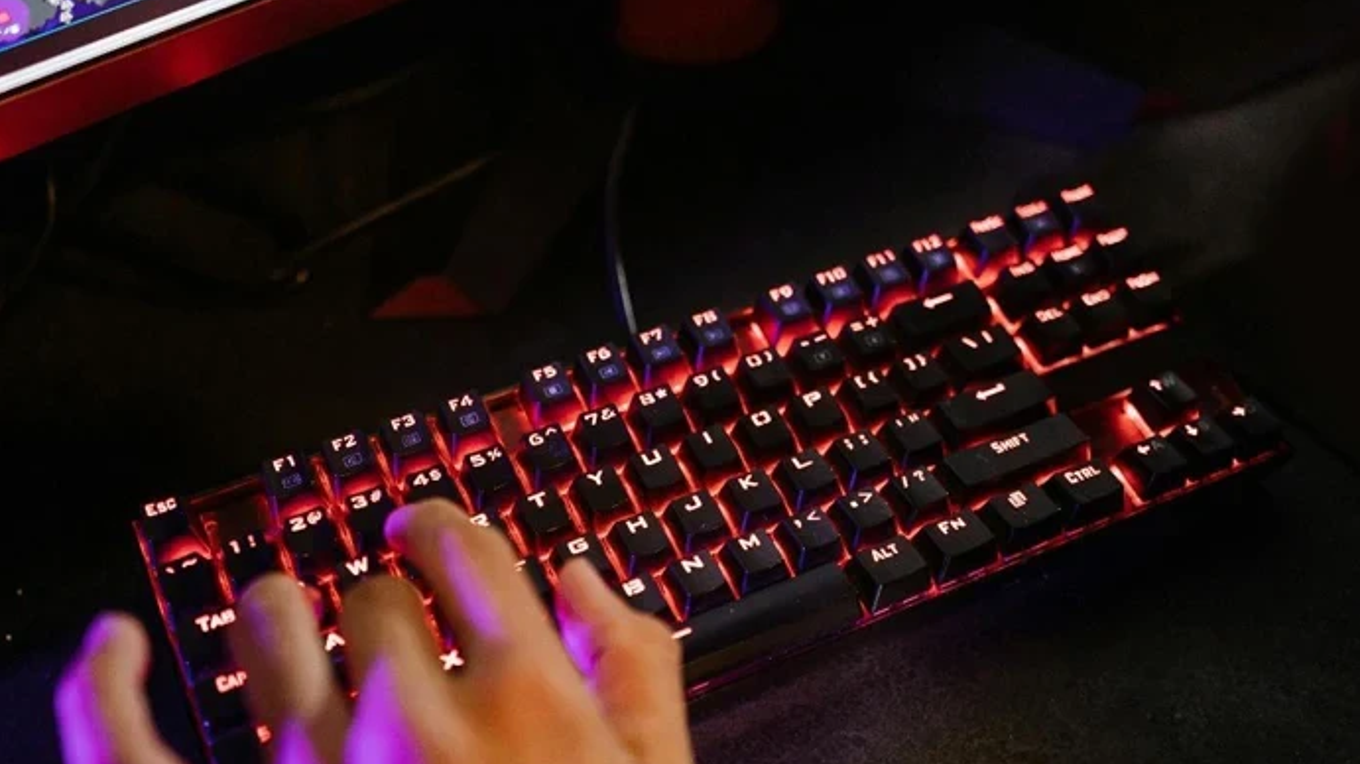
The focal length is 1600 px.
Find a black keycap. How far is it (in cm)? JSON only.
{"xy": [768, 623], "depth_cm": 48.0}
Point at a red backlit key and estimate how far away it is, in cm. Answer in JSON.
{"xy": [941, 316], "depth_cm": 55.2}
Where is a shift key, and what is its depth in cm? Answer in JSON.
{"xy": [1014, 455], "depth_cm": 52.0}
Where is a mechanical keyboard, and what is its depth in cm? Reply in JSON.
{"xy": [758, 459], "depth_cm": 51.7}
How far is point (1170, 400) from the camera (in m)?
0.537
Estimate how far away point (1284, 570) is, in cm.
52.7
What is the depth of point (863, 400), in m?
0.527
